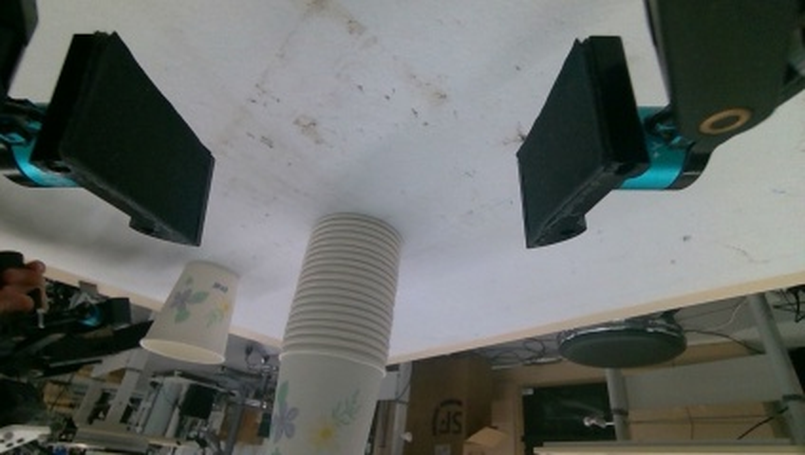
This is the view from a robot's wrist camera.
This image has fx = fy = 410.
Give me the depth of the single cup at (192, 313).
approximately 36 cm

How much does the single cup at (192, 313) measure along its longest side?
approximately 10 cm

